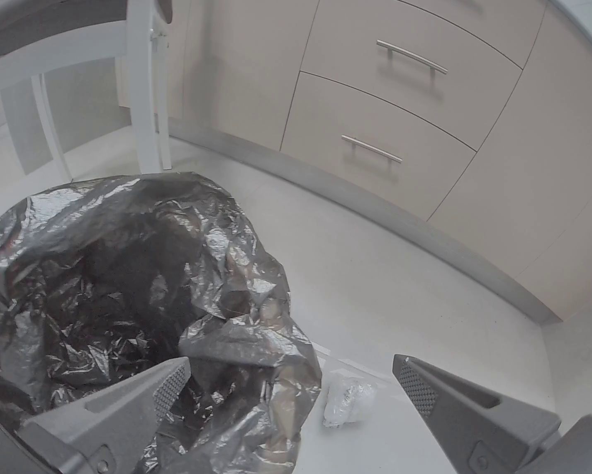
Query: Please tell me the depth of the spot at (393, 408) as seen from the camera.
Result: The camera is separated from the spot at (393, 408) by 0.284 meters.
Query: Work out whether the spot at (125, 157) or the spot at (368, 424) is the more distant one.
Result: Of the spot at (125, 157) and the spot at (368, 424), the camera is farther from the spot at (125, 157).
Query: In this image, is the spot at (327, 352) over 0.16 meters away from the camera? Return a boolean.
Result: True
